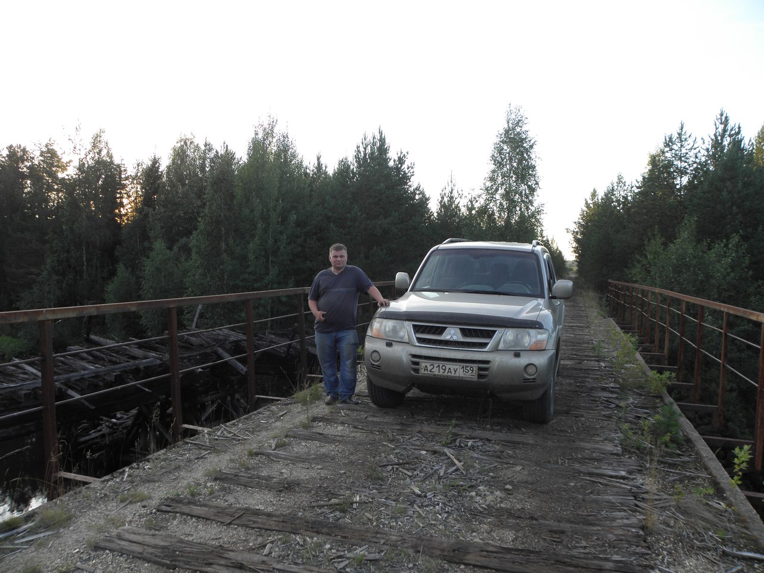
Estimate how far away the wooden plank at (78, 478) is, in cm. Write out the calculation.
Edges: (56, 473), (98, 481)
True span: about 31.1 cm
Apparent span = sqrt((98 - 56)^2 + (481 - 473)^2) = 43 px
Focal length: about 540 px
Distance = focal length * true span / apparent span = 540 * 31.1 / 43 = 390.6 cm
